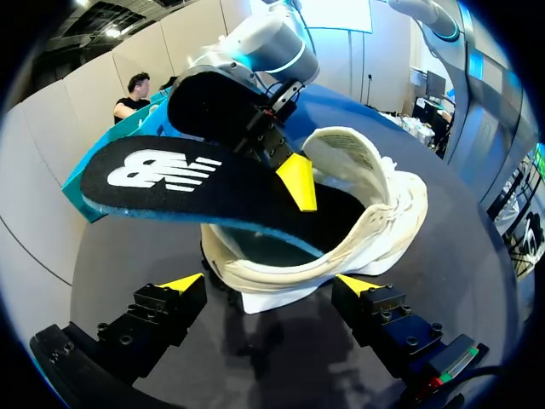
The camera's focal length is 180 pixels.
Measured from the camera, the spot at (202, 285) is 9.8 centimeters away.
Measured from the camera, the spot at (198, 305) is 8.9 centimeters away.
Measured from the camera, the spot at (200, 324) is 16.6 centimeters away.
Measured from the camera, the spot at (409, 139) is 35.5 centimeters away.
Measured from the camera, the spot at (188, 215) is 6.4 centimeters away.
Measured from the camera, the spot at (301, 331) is 15.3 centimeters away.
